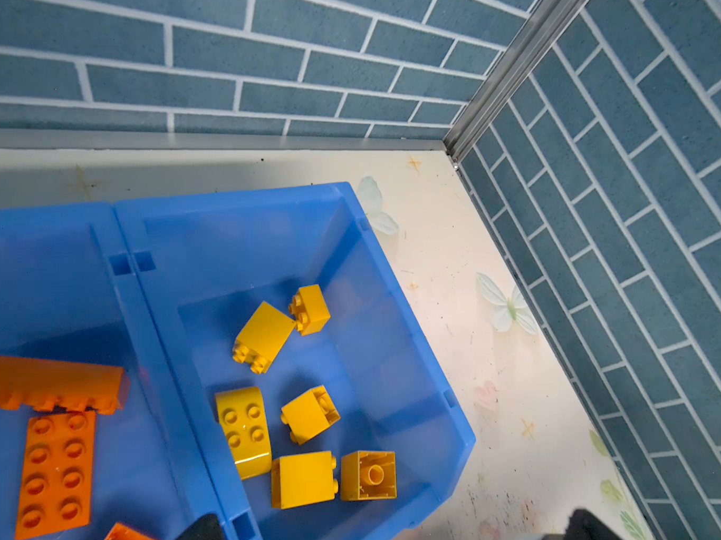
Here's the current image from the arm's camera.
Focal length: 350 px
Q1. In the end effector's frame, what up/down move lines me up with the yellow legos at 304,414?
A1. down 105 mm

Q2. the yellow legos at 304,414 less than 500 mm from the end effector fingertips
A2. yes

